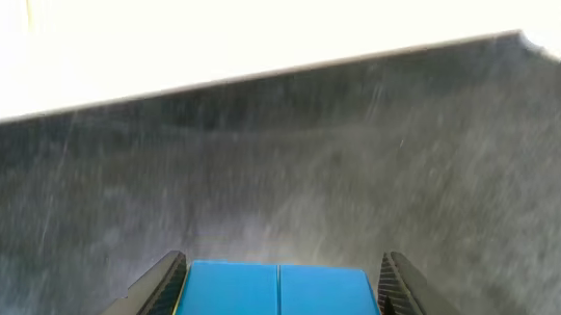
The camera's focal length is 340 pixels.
How far is the point at 114,165 from me, looking through this camera? Answer in centimeters. Number only. 30.4
Is distance camera to the cube at 272,300 smaller than 4 centimeters? (yes/no) no
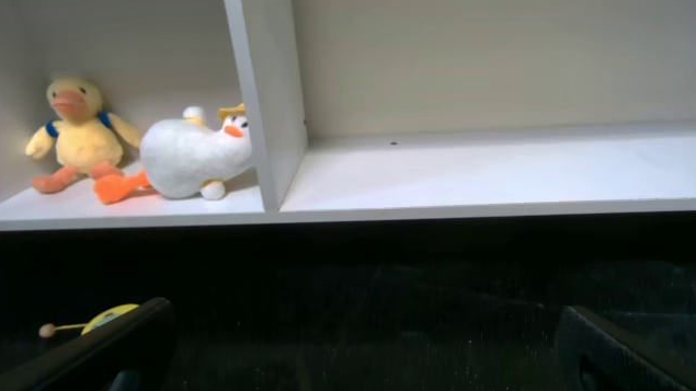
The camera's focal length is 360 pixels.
How far is the stick at 70,326 from me, looking through this camera? Answer in centimeters. Number only. 33.0
Is distance camera to the white plush goose at 194,157 smaller than 10 centimeters? (yes/no) no
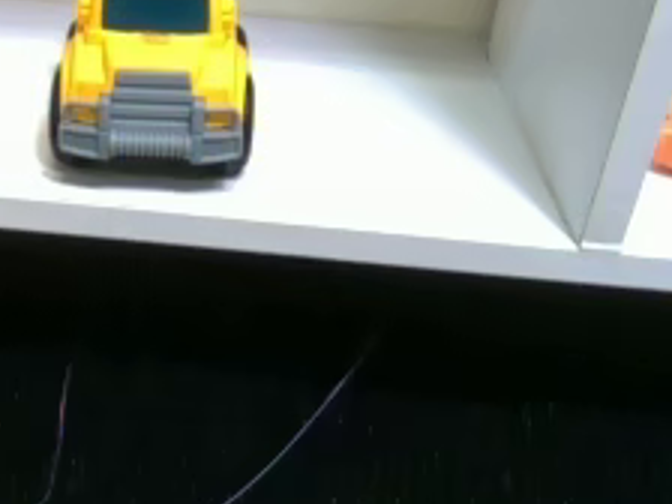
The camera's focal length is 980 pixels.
How far is the yellow truck at 157,46 from me, looking through this camera? Answer in centimeters. Number only. 28.9
Is distance camera to the point at 568,136 smaller than 10 centimeters? (yes/no) no
